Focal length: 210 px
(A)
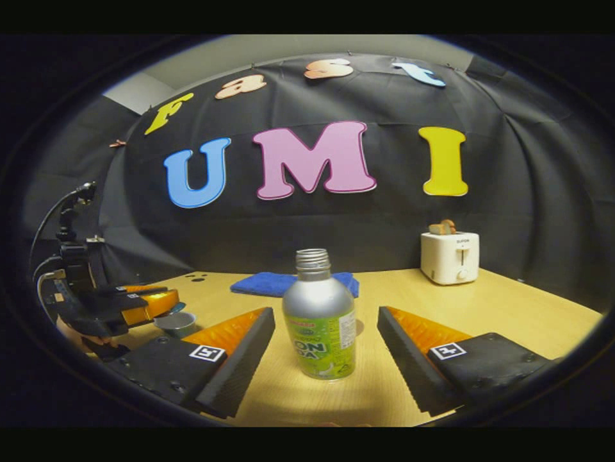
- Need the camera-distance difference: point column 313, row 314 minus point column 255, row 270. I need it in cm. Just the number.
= -57.1
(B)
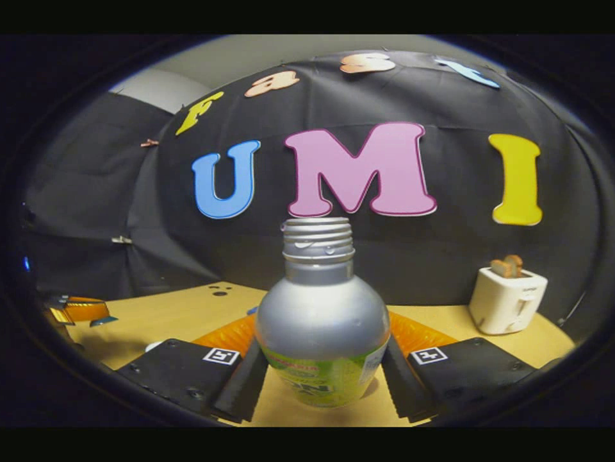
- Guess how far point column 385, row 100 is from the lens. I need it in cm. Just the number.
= 44.5
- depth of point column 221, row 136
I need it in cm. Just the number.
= 67.4
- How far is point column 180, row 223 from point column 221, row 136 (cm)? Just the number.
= 43.3
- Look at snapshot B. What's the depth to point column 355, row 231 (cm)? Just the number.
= 51.9
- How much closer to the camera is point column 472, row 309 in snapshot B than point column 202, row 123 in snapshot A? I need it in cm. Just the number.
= 28.8
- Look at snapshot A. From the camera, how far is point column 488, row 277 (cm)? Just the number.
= 42.4
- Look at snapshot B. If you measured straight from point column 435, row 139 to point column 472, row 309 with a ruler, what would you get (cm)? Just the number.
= 50.2
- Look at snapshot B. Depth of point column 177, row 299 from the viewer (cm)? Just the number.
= 59.3
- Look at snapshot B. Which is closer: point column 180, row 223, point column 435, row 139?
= point column 435, row 139
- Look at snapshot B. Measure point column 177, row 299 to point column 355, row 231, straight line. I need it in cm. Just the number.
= 63.7
